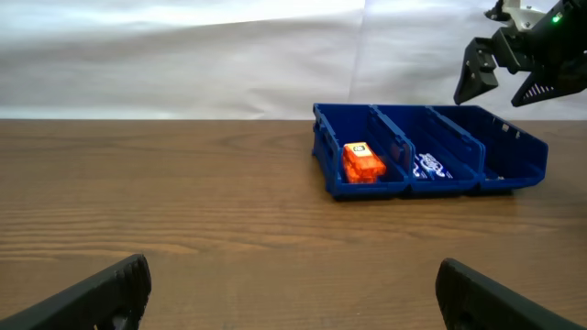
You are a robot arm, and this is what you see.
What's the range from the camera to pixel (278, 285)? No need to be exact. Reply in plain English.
The distance between the lens and pixel (278, 285) is 283 mm.

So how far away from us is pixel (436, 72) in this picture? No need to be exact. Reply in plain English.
The camera's distance to pixel (436, 72) comes out to 601 mm.

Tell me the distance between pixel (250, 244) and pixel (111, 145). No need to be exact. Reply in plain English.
In the real scene, pixel (250, 244) and pixel (111, 145) are separated by 333 mm, point to point.

